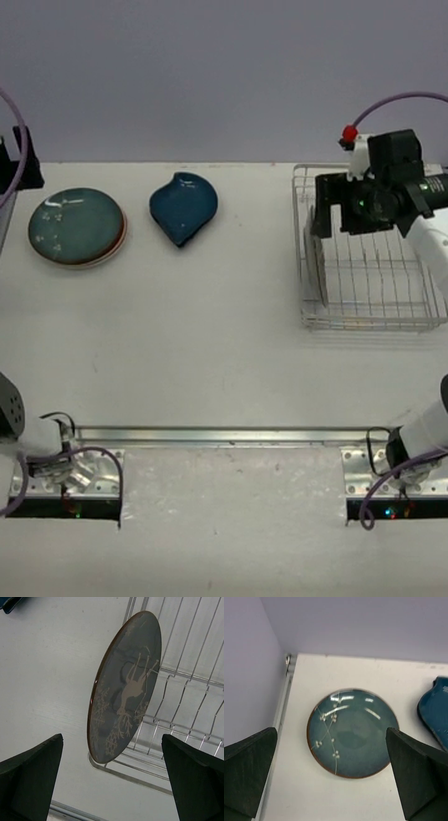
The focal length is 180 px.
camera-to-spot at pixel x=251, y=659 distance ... 15.3 in
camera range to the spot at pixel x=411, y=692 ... 20.2 in
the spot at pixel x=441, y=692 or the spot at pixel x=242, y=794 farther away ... the spot at pixel x=441, y=692
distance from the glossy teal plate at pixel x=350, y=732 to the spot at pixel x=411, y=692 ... 8.6 in
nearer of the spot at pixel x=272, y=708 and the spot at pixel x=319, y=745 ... the spot at pixel x=319, y=745
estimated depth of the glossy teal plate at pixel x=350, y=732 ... 17.4 in
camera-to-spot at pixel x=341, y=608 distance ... 16.5 in
